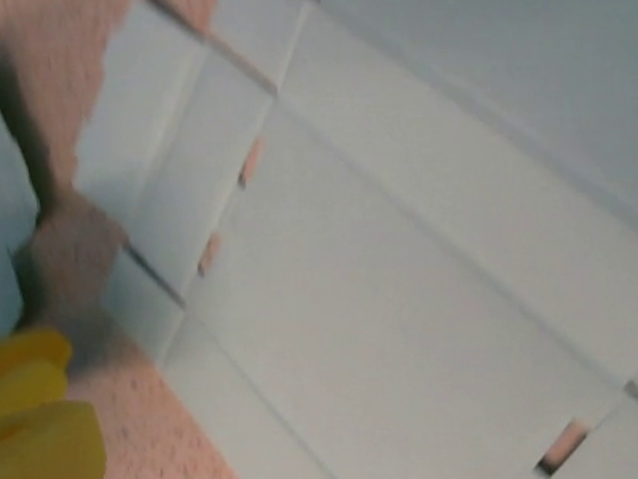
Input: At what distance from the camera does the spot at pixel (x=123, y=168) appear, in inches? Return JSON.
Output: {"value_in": 11.5}
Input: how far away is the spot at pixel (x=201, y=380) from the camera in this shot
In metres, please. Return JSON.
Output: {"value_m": 0.274}
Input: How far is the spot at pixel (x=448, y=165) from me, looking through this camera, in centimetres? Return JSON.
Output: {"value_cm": 18.8}
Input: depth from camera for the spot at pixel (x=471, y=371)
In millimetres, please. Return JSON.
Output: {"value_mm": 192}
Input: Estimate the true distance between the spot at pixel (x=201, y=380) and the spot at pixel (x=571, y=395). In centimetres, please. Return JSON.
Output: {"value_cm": 15.8}
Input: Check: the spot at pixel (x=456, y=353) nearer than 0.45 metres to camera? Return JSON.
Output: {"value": true}
